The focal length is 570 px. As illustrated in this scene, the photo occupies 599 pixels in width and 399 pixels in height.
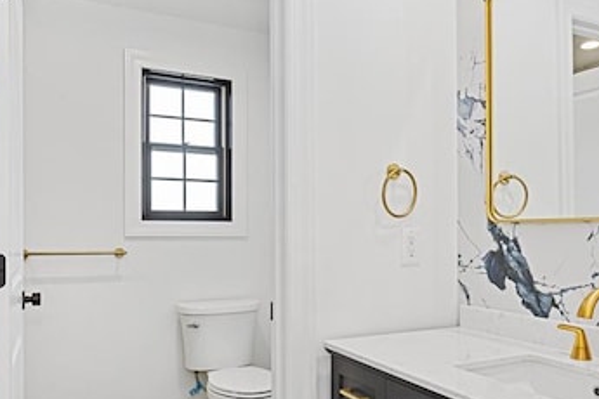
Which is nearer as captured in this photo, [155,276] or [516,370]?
[516,370]

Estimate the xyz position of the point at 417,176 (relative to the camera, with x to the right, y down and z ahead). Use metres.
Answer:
(0.42, -0.08, 2.01)

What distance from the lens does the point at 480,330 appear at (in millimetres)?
1947

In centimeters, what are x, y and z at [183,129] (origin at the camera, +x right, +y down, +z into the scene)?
(-67, -40, 334)

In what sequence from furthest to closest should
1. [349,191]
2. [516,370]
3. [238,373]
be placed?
[238,373] → [349,191] → [516,370]

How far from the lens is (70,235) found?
9.65ft

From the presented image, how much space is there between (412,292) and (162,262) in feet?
5.42

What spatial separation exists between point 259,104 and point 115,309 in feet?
4.72

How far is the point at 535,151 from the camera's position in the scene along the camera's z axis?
1.82 meters

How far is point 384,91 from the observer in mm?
1961

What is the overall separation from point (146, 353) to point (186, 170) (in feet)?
3.42

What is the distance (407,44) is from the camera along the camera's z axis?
2017 millimetres

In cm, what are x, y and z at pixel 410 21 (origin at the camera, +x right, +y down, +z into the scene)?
(39, -62, 203)

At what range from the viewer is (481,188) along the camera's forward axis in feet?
6.50

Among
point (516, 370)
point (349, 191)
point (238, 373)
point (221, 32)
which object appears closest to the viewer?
point (516, 370)

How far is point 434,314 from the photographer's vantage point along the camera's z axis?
2.01m

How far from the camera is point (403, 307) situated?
1.95m

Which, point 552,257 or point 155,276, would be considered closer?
point 552,257

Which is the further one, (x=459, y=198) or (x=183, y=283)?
(x=183, y=283)

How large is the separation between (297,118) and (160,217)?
1662mm

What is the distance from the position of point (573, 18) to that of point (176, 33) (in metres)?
2.21

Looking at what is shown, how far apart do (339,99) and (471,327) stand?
0.92 meters

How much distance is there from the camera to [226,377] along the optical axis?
9.16 ft
